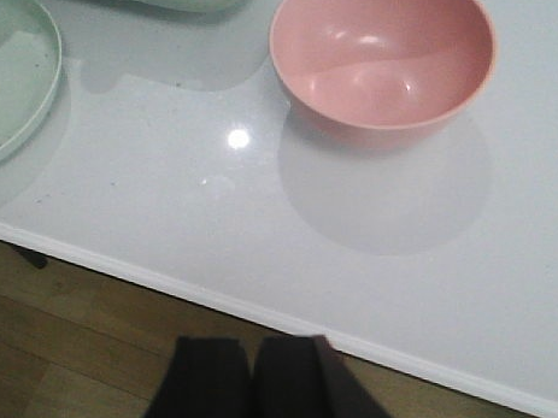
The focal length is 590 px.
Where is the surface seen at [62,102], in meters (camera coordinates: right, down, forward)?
(-0.154, -0.075, 0.415)

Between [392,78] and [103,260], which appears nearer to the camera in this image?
[103,260]

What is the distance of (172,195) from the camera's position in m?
0.38

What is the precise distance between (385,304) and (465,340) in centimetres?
4.7

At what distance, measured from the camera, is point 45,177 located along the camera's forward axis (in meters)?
0.39

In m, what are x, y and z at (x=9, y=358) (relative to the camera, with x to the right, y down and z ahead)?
(-0.511, 0.283, 1.096)

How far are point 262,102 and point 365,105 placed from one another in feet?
0.23

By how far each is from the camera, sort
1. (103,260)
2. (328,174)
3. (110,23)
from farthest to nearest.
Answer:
(110,23) → (328,174) → (103,260)

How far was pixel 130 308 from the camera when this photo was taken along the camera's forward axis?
1137 millimetres

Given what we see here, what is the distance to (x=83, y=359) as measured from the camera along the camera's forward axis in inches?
43.00

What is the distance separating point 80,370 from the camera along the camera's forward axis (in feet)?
3.55

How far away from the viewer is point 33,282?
3.824 ft

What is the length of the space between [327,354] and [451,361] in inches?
9.93

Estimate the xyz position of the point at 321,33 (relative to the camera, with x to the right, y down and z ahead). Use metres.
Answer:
(0.027, -0.114, 0.390)

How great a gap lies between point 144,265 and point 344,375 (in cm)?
28.1

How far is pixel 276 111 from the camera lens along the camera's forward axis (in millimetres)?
414

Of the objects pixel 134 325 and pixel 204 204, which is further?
pixel 134 325

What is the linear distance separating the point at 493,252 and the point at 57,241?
0.27 m

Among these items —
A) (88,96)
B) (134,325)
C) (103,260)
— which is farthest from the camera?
(134,325)

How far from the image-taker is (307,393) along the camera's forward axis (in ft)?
0.30

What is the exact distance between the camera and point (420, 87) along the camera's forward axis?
40.4cm

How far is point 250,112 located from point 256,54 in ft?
0.17
